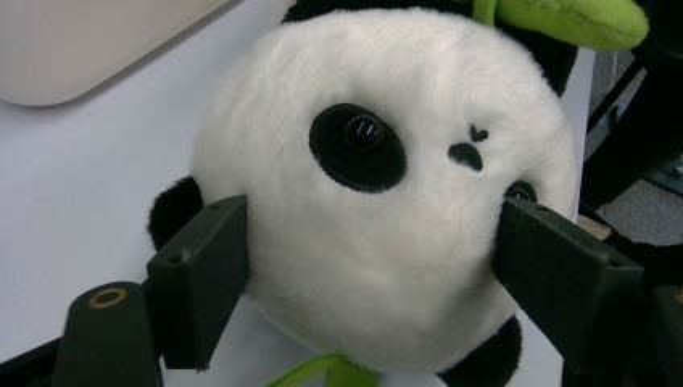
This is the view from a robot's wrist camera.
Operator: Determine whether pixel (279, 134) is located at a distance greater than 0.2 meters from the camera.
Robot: No
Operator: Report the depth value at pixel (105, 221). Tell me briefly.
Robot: 0.171 meters or so.
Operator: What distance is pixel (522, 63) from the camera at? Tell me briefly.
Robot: The camera is 0.102 meters from pixel (522, 63).
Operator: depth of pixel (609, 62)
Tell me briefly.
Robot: Somewhere near 1.470 meters.
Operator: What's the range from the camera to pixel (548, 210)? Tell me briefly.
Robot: Roughly 0.080 meters.
